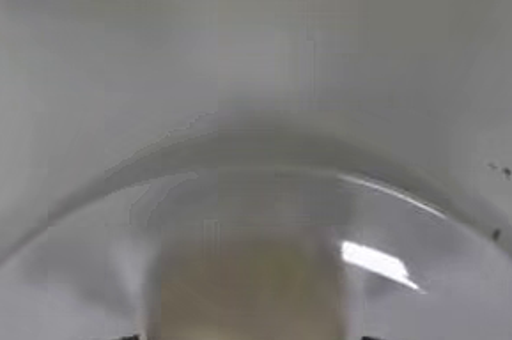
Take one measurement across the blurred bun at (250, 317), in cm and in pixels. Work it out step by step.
Physical size ≈ 8.5 cm
Opposite edges: (146, 317), (346, 317)
Size in the image = 346 - 146 = 200 px
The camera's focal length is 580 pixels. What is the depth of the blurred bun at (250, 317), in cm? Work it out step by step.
Distance from the camera = focal length * physical size / size in the image = 580 * 8.5 / 200 = 24.6 cm
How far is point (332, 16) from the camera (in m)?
0.27
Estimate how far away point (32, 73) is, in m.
0.26
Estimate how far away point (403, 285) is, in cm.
24.9
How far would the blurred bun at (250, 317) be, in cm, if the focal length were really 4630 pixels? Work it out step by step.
Distance from the camera = focal length * physical size / size in the image = 4630 * 8.5 / 200 = 196.8 cm
